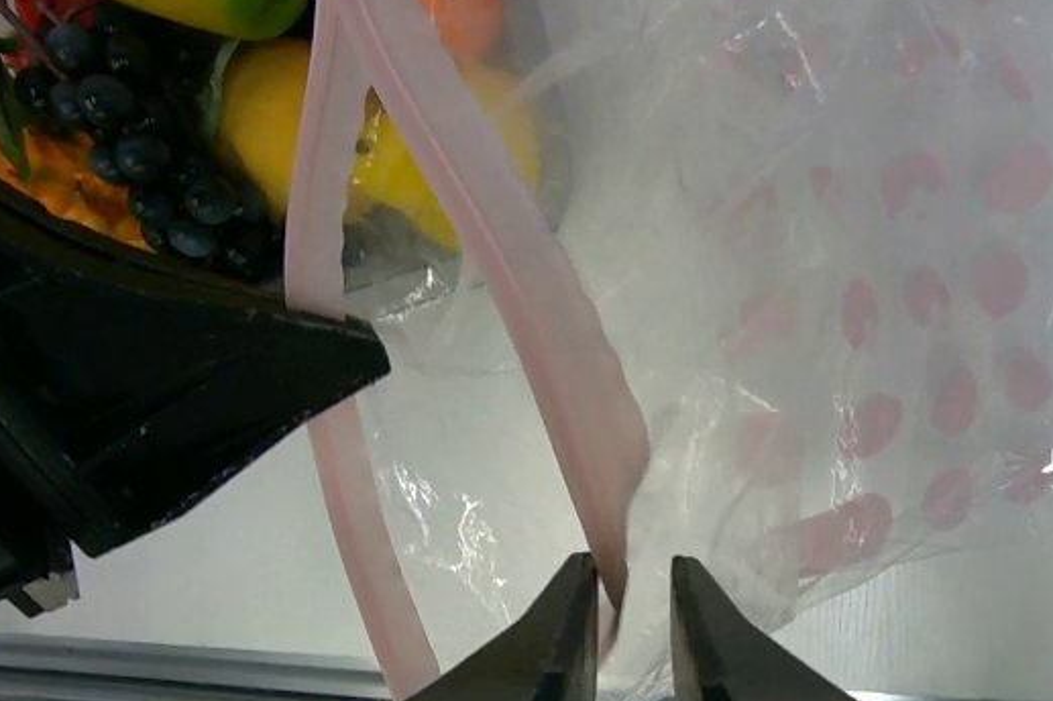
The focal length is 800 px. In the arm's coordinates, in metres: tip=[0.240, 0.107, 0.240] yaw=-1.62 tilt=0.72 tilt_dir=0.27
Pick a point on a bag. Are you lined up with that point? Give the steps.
Bag: at (803, 282)
Where the gripper would land if it went straight down: (769, 420)
Offset right in the picture ≈ 0.014 m
Offset up in the picture ≈ 0.060 m
Picture right, in the arm's axes = (cos(yaw), sin(yaw)) = (cos(-1.62), sin(-1.62)) = (-0.049, -0.999)
Picture up, in the arm's axes = (-sin(yaw), cos(yaw)) = (0.999, -0.049)
Move = offset right · picture right + offset up · picture up = 0.014 · (-0.049, -0.999) + 0.060 · (0.999, -0.049) = (0.059, -0.017) m
New position = tip + move = (0.240, 0.107) + (0.059, -0.017) = (0.299, 0.090) m
Distance to move = √(0.059² + (-0.017)²) = 0.061 m
Lined up (within 0.02 m)? 0.061 ≥ 0.02, so no
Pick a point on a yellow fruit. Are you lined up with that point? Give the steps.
Yellow fruit: at (263, 84)
Where the gripper would land if it went straight down: (769, 420)
Offset right in the picture ≈ -0.187 m
Offset up in the picture ≈ 0.136 m
Picture right, in the arm's axes = (cos(yaw), sin(yaw)) = (cos(-1.62), sin(-1.62)) = (-0.049, -0.999)
Picture up, in the arm's axes = (-sin(yaw), cos(yaw)) = (0.999, -0.049)
Move = offset right · picture right + offset up · picture up = -0.187 · (-0.049, -0.999) + 0.136 · (0.999, -0.049) = (0.145, 0.180) m
New position = tip + move = (0.240, 0.107) + (0.145, 0.180) = (0.385, 0.287) m
Distance to move = √(0.145² + 0.180²) = 0.231 m
Lined up (within 0.02 m)? 0.231 ≥ 0.02, so no
